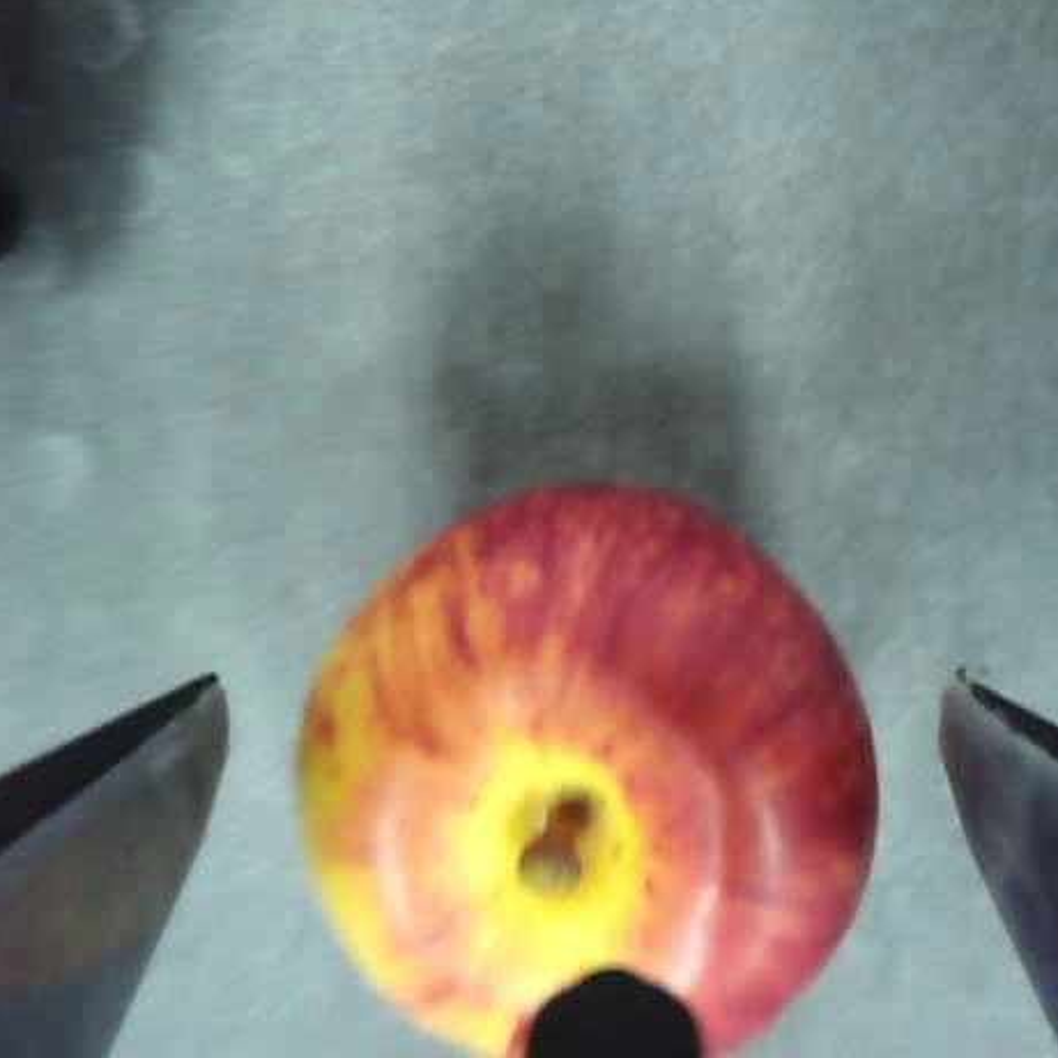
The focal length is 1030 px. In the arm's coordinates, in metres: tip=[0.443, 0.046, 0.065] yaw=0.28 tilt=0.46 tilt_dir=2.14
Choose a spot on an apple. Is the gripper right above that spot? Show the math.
Apple: pixel (592, 760)
Spot straight below the gripper: (597, 703)
Error right in the picture: about 0.002 m
Error up in the picture: about -0.004 m
Picture right, in the arm's axes = (cos(yaw), sin(yaw)) = (cos(0.28), sin(0.28)) = (0.961, 0.276)
Picture up, in the arm's axes = (-sin(yaw), cos(yaw)) = (-0.276, 0.961)
Move = error right * picture right + error up * picture up = 0.002 * (0.961, 0.276) + (-0.004) * (-0.276, 0.961) = (0.003, -0.003) m
Target = tip + move = (0.443, 0.046) + (0.003, -0.003) = (0.446, 0.043) m
Distance to move = sqrt(0.003^2 + (-0.003)^2) = 0.004 m
Lined up (within 0.02 m)? 0.004 < 0.02, so yes
